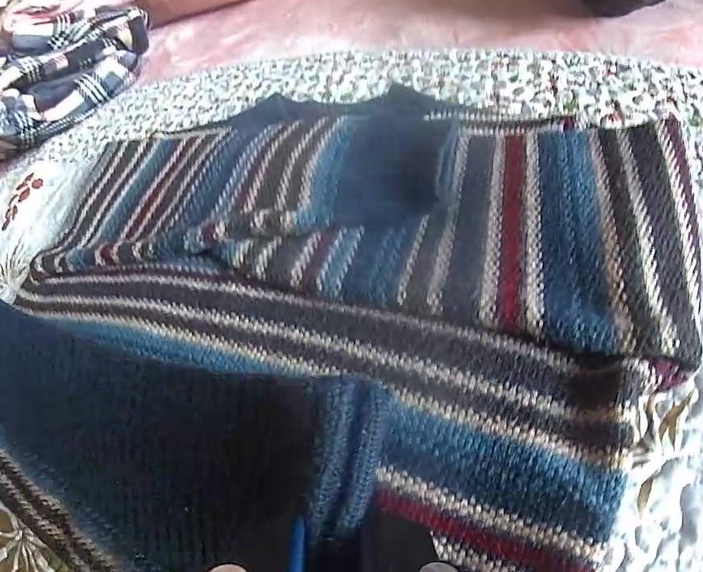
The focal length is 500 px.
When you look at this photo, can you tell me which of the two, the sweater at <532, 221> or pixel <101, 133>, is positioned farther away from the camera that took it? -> pixel <101, 133>
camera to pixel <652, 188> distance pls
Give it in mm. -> 236
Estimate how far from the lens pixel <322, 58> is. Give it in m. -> 0.502
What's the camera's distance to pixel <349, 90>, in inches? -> 17.5
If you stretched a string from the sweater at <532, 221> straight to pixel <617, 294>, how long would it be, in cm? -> 6.7
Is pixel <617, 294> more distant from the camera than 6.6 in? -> yep
